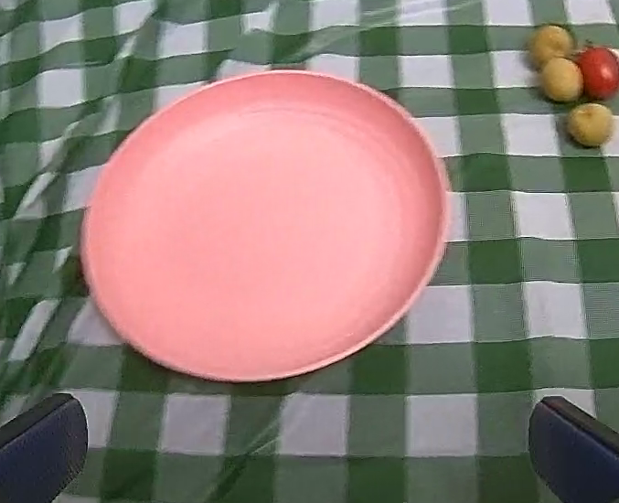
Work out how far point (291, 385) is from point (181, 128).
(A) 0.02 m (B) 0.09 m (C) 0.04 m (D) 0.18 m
(D) 0.18 m
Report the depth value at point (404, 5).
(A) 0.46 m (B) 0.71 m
(A) 0.46 m
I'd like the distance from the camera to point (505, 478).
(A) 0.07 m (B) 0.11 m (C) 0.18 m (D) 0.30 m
(D) 0.30 m
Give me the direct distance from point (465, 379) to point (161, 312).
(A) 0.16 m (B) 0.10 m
(A) 0.16 m
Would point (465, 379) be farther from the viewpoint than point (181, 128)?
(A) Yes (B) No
(B) No
